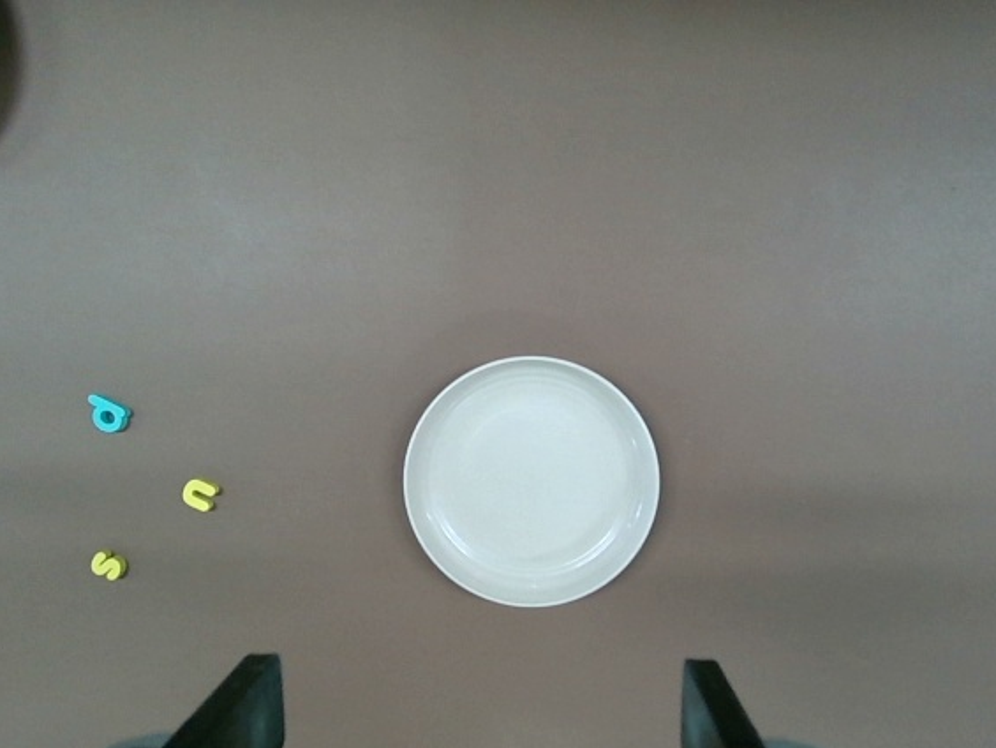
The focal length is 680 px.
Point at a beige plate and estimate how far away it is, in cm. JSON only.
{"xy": [531, 480], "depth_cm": 54.7}
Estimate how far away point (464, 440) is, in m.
0.542
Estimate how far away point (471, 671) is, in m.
0.573
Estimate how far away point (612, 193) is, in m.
0.522
